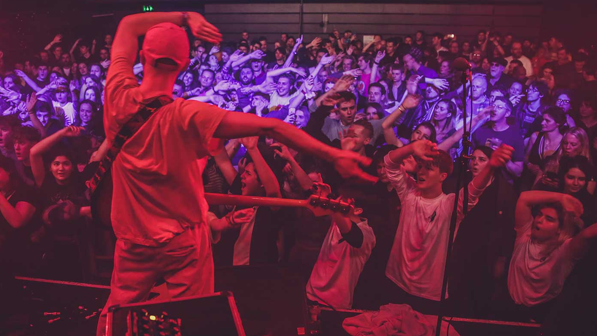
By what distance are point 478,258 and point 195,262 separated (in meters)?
2.70

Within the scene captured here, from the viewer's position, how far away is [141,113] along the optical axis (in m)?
1.93

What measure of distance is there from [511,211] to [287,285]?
2.09 m

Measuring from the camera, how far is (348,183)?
4167 millimetres

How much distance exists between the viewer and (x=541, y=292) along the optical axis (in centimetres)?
362

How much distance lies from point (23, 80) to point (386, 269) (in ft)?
19.5

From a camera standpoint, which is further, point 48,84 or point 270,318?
point 48,84

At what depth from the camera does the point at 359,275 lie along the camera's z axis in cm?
390

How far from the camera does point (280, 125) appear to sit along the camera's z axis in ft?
5.67

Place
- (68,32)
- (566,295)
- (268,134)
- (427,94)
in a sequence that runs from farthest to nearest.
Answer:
(68,32) → (427,94) → (566,295) → (268,134)

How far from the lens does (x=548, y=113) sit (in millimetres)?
4455

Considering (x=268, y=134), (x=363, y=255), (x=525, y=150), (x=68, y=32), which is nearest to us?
(x=268, y=134)

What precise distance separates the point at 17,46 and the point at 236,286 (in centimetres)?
675

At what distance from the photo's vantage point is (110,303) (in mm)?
2178

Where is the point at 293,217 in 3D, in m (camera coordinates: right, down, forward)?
(-0.04, 0.45, 4.13)

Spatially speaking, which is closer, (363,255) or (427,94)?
(363,255)

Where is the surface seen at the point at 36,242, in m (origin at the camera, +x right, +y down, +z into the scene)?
(-2.55, 0.72, 4.44)

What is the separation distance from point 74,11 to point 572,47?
34.5 ft

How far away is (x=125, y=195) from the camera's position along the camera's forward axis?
2029 millimetres

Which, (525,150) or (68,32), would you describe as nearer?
(525,150)

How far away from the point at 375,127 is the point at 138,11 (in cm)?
874

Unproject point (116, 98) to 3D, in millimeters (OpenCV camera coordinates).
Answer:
(-801, -307, 2009)

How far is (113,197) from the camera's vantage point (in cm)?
210
